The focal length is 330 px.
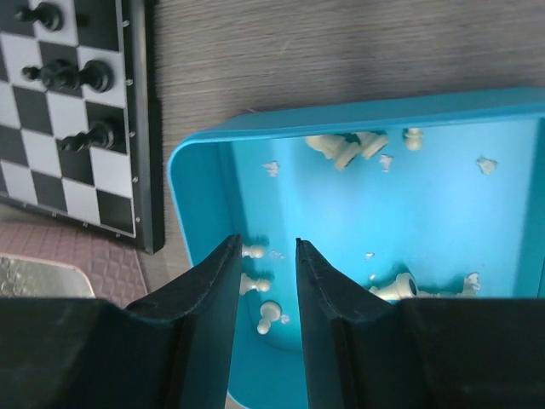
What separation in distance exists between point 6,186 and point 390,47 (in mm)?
307

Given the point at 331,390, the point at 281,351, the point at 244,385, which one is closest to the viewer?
the point at 331,390

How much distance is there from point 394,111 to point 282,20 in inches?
3.24

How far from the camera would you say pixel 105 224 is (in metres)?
0.254

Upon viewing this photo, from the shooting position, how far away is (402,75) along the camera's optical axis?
167 mm

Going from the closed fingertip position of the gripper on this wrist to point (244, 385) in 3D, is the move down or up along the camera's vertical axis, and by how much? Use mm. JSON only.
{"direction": "down", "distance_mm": 105}

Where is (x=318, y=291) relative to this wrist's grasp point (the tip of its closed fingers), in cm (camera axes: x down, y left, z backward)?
(0.5, -1.4, 6.3)

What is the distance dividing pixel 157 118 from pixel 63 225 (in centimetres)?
15.6

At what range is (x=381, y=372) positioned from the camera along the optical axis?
1.75 inches

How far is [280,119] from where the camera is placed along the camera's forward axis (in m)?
0.160

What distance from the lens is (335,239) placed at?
213 millimetres

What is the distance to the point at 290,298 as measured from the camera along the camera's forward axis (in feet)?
0.796

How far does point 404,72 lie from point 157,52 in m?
0.144

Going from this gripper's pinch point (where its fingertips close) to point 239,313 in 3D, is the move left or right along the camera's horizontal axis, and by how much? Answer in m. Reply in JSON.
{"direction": "left", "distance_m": 0.022}

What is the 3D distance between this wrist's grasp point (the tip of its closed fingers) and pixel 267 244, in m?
0.082

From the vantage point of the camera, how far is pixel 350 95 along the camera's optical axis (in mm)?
179

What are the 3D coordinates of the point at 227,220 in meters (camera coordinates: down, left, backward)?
(0.011, 0.031, -0.226)

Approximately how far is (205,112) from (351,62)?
0.092 meters

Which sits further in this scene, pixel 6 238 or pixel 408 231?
pixel 6 238

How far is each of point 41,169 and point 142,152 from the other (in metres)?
0.100

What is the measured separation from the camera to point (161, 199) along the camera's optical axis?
24.3 cm

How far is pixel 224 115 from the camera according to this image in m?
0.206

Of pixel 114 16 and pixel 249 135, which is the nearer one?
pixel 249 135

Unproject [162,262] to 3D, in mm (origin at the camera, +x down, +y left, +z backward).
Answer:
(48, 92, -274)

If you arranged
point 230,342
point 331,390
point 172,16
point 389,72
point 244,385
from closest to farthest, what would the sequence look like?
point 331,390 → point 230,342 → point 389,72 → point 172,16 → point 244,385

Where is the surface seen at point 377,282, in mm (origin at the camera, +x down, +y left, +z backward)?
(51, -67, -215)

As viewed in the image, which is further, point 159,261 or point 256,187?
point 159,261
